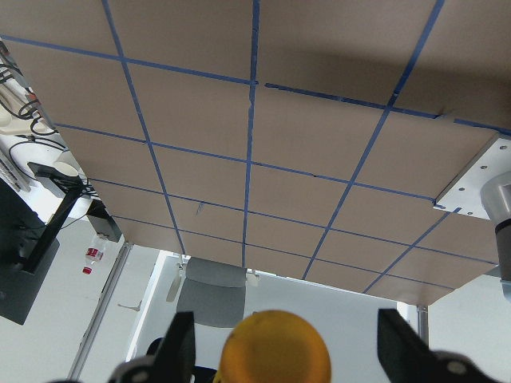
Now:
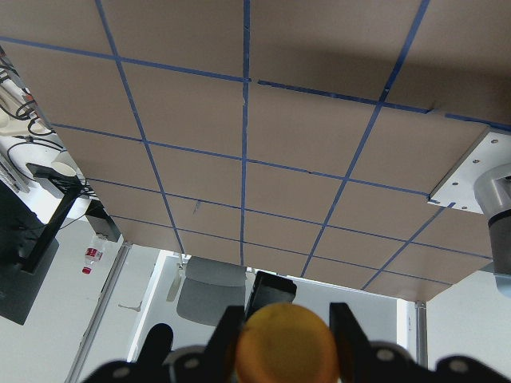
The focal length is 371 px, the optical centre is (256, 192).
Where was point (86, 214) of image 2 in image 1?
[87, 214]
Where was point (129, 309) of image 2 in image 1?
[129, 309]
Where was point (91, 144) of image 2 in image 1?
[94, 144]
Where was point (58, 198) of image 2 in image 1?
[60, 197]
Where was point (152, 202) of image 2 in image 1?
[155, 203]
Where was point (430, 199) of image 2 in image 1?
[436, 203]
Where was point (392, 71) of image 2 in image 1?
[401, 75]
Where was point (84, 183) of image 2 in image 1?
[86, 182]
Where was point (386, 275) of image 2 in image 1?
[388, 279]
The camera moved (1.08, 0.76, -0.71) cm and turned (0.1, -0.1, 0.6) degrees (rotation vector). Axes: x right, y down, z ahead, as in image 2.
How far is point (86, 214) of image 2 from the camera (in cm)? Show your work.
Same point in image 1: (87, 214)
Lens distortion: small
Corrected for the turn = (87, 214) rotated by (-0.1, 0.1, -0.6) degrees = (88, 216)
Shift in x = 88 - 86 = 2 px, too small to triangulate
Depth by eye ≈ 137.7 cm
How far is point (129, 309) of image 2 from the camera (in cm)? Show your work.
Same point in image 1: (129, 309)
Lens distortion: small
Corrected for the turn = (129, 309) rotated by (-0.1, 0.1, -0.6) degrees = (131, 311)
Shift in x = 131 - 129 = 2 px, too small to triangulate
Depth by eye ≈ 245.2 cm
